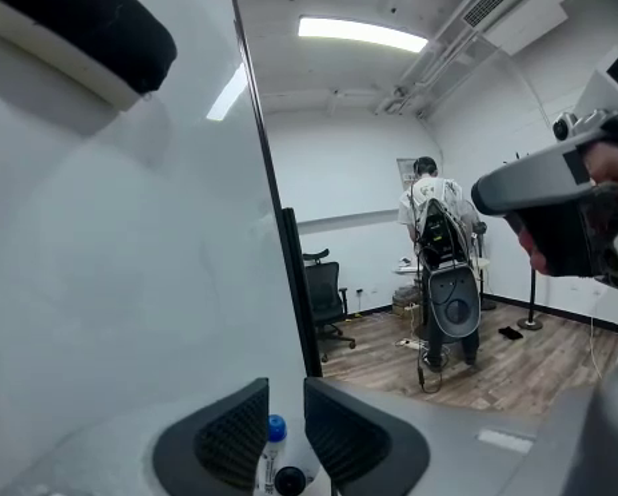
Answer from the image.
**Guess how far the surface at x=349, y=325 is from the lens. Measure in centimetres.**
255.4 centimetres

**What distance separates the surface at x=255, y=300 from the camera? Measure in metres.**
0.186 metres

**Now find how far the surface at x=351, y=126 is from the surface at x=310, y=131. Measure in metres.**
0.631 metres

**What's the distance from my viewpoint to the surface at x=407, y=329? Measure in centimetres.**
214.0 centimetres

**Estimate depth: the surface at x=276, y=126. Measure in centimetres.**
261.4 centimetres

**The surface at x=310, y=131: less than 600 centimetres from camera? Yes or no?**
Yes

